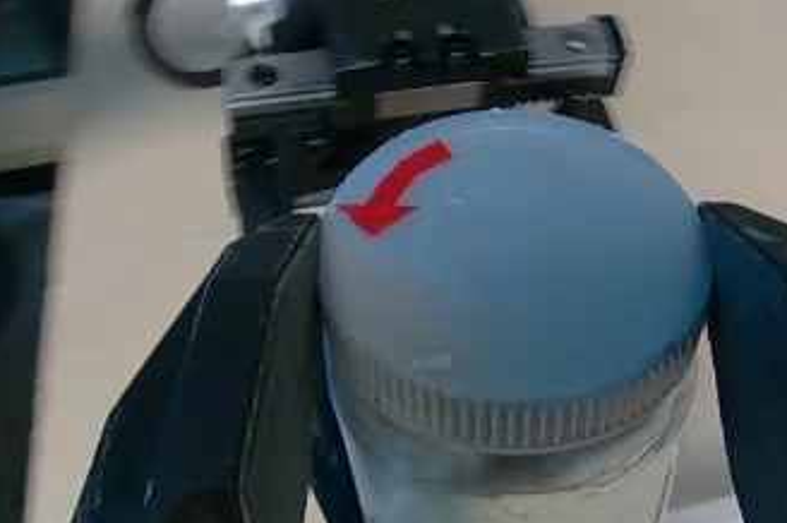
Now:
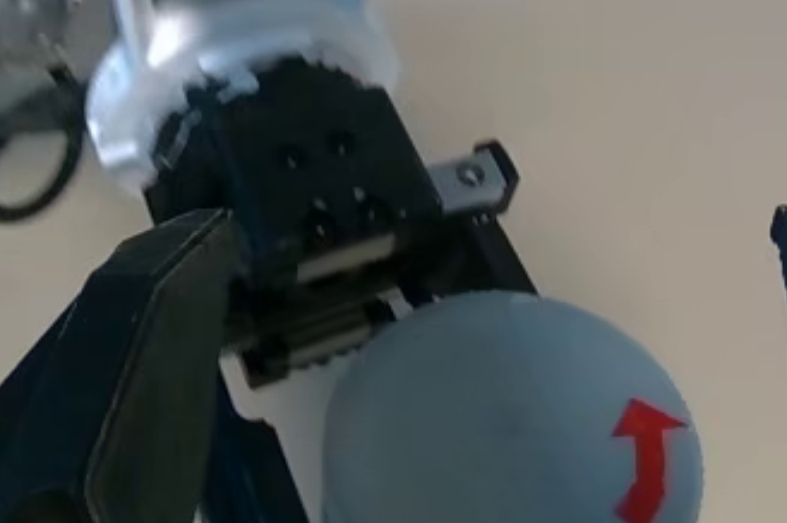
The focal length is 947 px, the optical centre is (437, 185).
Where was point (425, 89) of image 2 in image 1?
hidden
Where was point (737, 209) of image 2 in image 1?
out of view
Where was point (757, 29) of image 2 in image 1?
out of view
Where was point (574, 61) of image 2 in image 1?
[752, 20]
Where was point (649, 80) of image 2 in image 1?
out of view
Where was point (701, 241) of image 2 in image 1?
out of view
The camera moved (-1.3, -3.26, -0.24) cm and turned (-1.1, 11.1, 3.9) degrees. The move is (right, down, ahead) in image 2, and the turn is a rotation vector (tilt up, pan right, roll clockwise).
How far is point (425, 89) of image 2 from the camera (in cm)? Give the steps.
Match in image 1: hidden, so can't triangulate
Estimated depth: about 44.1 cm
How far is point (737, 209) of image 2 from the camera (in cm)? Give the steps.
Match in image 1: out of view, so can't triangulate
Estimated depth: about 39.9 cm
